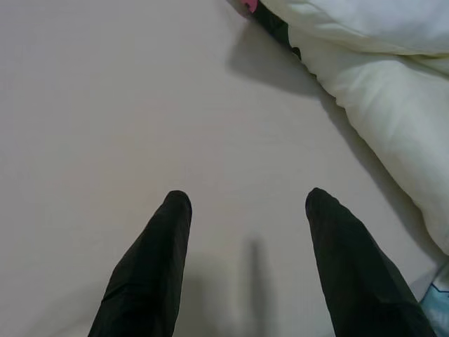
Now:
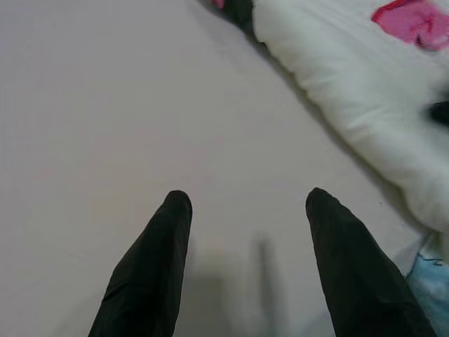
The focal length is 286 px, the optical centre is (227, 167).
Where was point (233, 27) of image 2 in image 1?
[262, 32]
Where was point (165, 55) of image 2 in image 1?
[192, 50]
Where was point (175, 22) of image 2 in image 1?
[204, 20]
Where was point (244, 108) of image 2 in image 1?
[266, 113]
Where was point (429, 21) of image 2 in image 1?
out of view
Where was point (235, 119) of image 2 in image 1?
[256, 123]
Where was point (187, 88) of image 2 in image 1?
[210, 85]
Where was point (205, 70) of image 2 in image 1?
[230, 70]
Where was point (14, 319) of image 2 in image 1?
out of view
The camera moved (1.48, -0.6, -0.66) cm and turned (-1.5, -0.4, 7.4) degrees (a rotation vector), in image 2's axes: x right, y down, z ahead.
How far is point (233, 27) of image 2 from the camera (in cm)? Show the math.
Match in image 1: (262, 32)
Lens distortion: small
Without the rotation = (262, 32) rotated by (1.5, 0.4, -7.4) degrees = (246, 19)
Parallax in x = 246 − 233 = 13 px
Pixels from centre = 246 − 227 = 19 px
Depth = (focal length × move right − pixels from centre × move ahead) ÷ parallax = (286 × 1.48 − 19 × (-0.66)) ÷ 13 = (423.28 − (-12.54)) ÷ 13 = 435.82 ÷ 13 = 33.5 cm
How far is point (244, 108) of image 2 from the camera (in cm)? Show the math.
Match in image 1: (266, 113)
Lens distortion: small
Without the rotation = (266, 113) rotated by (1.5, 0.4, -7.4) degrees = (260, 100)
Parallax in x = 260 − 244 = 16 px
Pixels from centre = 260 − 227 = 33 px
Depth = (focal length × move right − pixels from centre × move ahead) ÷ parallax = (286 × 1.48 − 33 × (-0.66)) ÷ 16 = (423.28 − (-21.78)) ÷ 16 = 445.06 ÷ 16 = 27.8 cm
